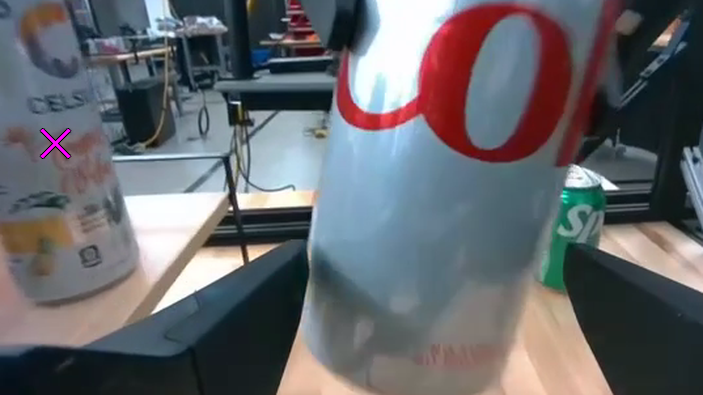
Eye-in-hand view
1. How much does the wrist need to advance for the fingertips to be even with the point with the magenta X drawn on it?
About 8.6 cm.
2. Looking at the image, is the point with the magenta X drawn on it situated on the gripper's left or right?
Looks like left.
